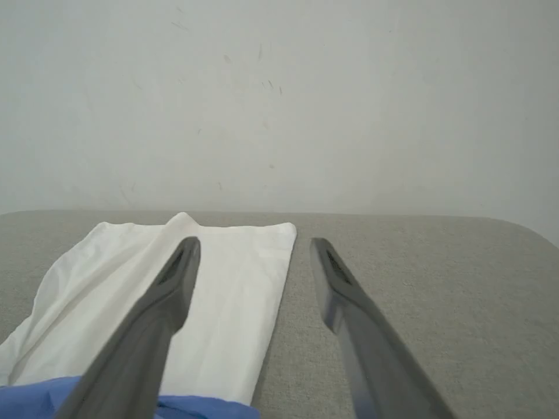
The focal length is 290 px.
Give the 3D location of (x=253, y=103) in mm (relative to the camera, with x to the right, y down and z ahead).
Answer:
(-52, -206, 557)

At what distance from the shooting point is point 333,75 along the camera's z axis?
517mm

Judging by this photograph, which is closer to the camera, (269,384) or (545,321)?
(269,384)

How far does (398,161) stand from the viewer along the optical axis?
58.9 centimetres

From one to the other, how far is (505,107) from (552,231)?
0.316m

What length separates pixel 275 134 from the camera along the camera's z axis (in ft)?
1.919

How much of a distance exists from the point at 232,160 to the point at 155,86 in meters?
0.214

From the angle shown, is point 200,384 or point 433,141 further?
point 433,141

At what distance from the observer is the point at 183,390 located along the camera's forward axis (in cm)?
22.6

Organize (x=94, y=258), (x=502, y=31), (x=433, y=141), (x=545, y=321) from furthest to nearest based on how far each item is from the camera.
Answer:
(x=433, y=141) → (x=502, y=31) → (x=94, y=258) → (x=545, y=321)

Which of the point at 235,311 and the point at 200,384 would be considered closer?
the point at 200,384

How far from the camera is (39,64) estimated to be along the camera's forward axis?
557 mm

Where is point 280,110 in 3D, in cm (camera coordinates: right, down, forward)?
(0.1, -19.3, 55.8)

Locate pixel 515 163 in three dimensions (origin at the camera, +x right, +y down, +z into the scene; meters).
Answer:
(0.450, -0.088, 0.568)

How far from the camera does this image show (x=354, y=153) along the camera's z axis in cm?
59.0

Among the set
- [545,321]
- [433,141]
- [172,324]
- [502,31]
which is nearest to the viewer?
[172,324]

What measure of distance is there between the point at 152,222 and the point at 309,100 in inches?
14.27

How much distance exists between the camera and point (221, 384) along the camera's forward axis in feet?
0.747

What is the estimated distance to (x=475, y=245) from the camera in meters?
0.412

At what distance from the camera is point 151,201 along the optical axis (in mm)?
710

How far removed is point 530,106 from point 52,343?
76.8 centimetres

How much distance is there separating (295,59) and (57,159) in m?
0.631

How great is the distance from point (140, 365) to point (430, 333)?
0.933ft
